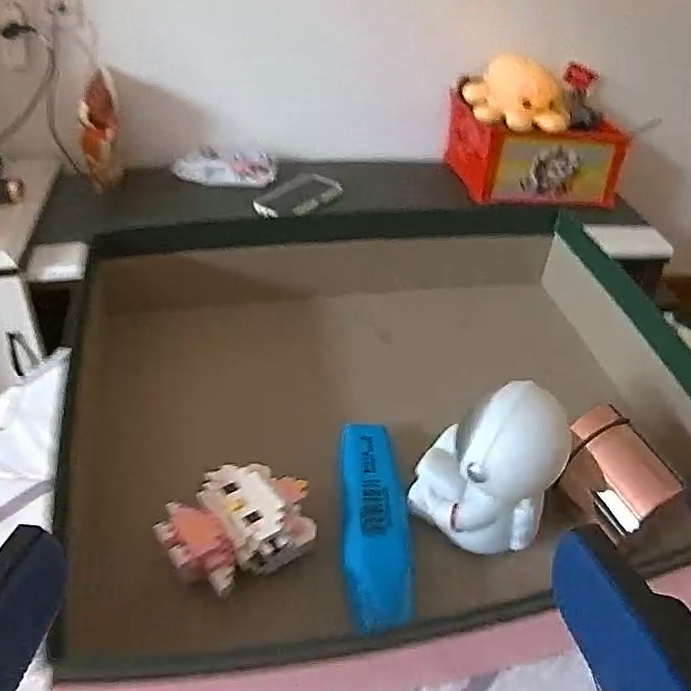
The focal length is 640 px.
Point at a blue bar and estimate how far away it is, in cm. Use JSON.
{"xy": [376, 523], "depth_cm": 23.5}
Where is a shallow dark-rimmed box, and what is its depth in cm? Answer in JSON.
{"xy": [278, 666], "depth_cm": 16.3}
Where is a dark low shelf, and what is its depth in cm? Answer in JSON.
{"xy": [381, 190], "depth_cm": 116.9}
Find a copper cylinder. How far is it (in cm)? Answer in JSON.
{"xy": [622, 469], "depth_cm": 22.5}
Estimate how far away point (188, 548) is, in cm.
21.6
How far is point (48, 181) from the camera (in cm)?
108.6
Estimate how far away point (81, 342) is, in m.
0.27
